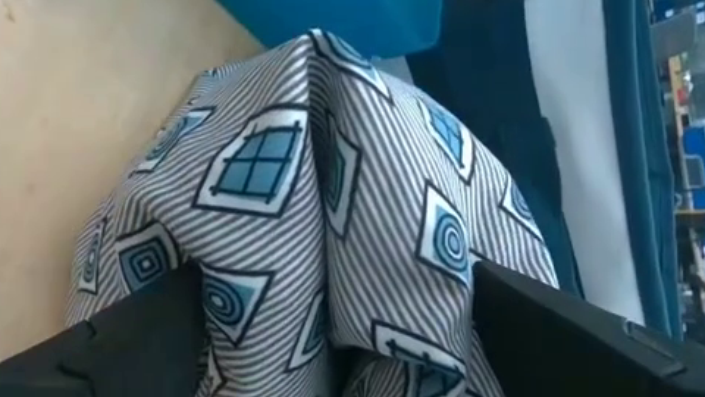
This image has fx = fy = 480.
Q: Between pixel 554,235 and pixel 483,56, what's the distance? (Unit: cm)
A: 9.0 centimeters.
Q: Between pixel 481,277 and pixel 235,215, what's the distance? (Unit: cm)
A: 5.4 centimeters.
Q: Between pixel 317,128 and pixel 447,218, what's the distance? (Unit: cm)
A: 3.0 centimeters.
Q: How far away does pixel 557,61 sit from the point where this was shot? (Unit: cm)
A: 20.0 centimeters.
